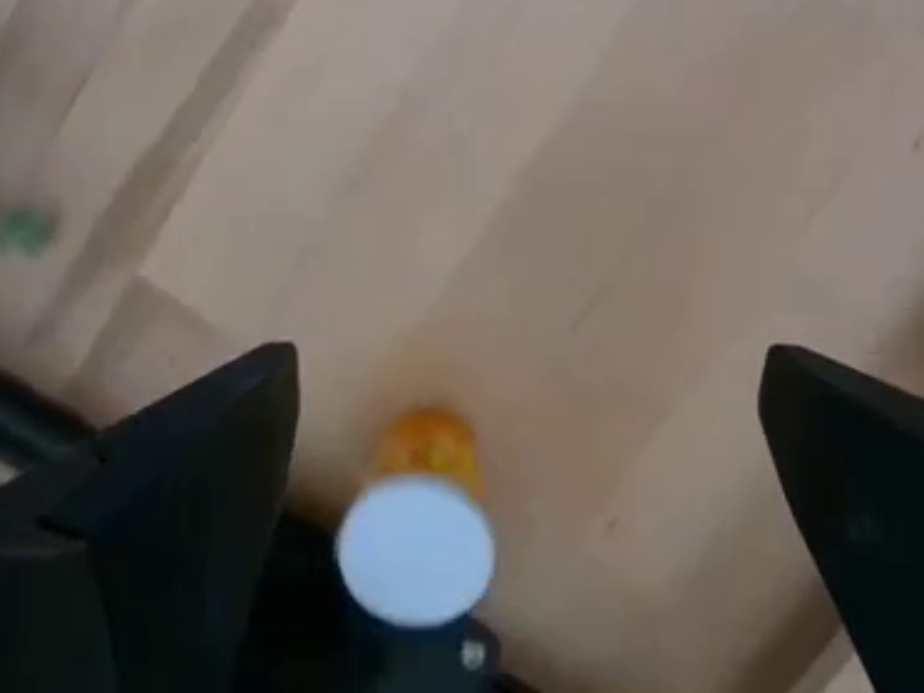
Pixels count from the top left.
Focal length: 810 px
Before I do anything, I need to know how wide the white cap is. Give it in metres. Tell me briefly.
Best guess: 0.046 m.
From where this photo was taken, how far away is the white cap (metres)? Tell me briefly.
0.235 m, roughly.
